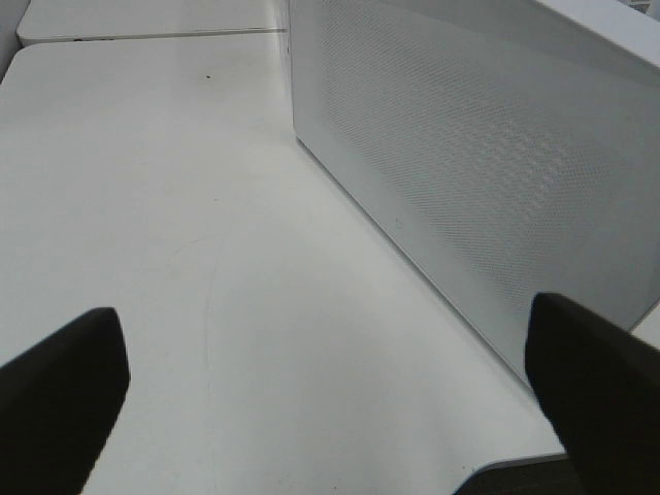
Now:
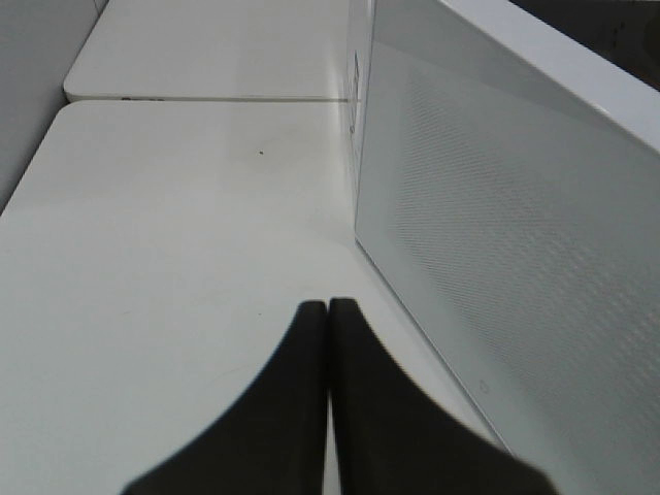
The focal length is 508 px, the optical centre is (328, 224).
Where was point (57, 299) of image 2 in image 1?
[35, 201]
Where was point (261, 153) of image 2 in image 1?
[209, 77]
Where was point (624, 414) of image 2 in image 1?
[485, 195]
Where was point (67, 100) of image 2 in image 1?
[21, 45]
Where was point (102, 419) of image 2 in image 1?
[87, 283]
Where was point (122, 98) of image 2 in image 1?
[74, 39]
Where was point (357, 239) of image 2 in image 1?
[297, 137]
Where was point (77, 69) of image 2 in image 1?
[29, 17]
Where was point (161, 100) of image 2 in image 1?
[111, 39]
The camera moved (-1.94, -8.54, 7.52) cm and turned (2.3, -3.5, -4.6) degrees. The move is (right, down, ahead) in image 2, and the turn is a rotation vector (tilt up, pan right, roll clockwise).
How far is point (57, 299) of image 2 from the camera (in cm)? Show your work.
In image 1: (35, 201)
Lens distortion: small
Without the rotation = (35, 201) rotated by (-2.3, 3.5, 4.6) degrees = (77, 200)
Disparity in y = 200 − 299 = -99 px
Pixels from centre = 200 − 224 = -24 px
Depth = (focal length × move down − pixels from centre × move ahead) / disparity = (508 × (-8.54) − (-24) × 7.52) / (-99) = (-4338.32 − (-180.48)) / (-99) = -4157.84 / (-99) = 42.0 cm
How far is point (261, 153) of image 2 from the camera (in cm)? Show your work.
In image 1: (209, 77)
Lens distortion: small
Without the rotation = (209, 77) rotated by (-2.3, 3.5, 4.6) degrees = (253, 93)
Disparity in y = 93 − 153 = -60 px
Pixels from centre = 93 − 224 = -131 px
Depth = (focal length × move down − pixels from centre × move ahead) / disparity = (508 × (-8.54) − (-131) × 7.52) / (-60) = (-4338.32 − (-985.12)) / (-60) = -3353.2 / (-60) = 55.9 cm
